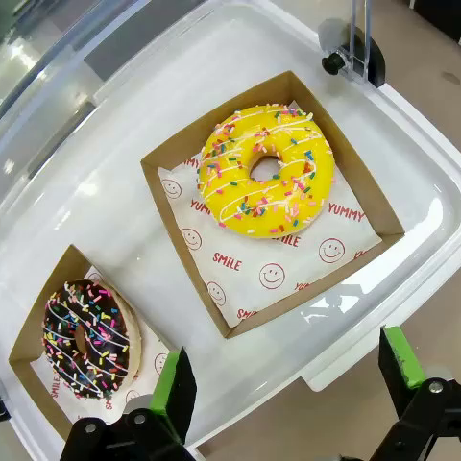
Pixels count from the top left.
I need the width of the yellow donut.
9 centimeters

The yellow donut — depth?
21 centimeters

